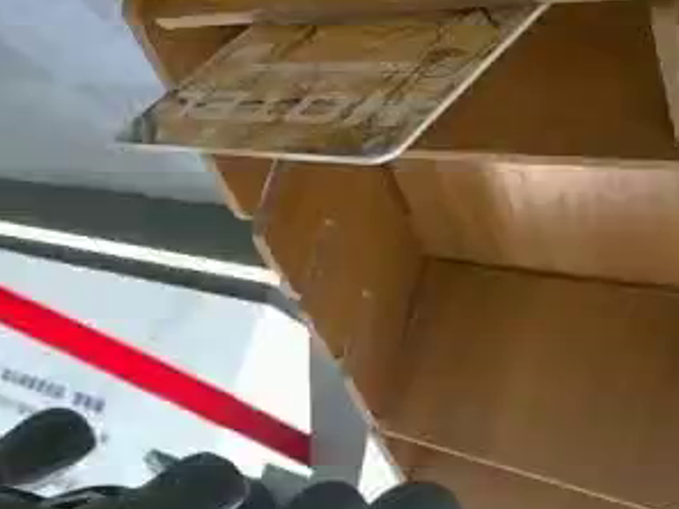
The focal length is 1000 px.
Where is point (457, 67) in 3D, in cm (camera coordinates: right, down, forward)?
(1.5, -2.5, 13.7)

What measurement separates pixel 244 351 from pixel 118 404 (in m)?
0.490

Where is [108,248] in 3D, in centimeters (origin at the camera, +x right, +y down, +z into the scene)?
(-87.4, -2.2, 365.4)

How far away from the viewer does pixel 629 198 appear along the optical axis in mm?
232

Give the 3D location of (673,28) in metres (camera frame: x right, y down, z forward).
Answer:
(0.043, -0.030, 0.139)

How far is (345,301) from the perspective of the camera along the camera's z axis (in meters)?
0.257

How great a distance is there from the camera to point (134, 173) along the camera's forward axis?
3435 mm

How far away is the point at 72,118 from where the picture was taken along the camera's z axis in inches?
119.82

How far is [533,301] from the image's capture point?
264 mm

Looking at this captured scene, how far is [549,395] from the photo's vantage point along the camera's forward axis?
25.1 cm

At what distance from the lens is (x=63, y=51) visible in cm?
255.6

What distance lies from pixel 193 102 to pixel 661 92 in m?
0.072

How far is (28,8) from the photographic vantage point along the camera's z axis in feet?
7.758

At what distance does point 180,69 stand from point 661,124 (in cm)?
9.2

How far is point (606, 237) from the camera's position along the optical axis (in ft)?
0.805

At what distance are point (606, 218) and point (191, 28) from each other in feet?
0.354
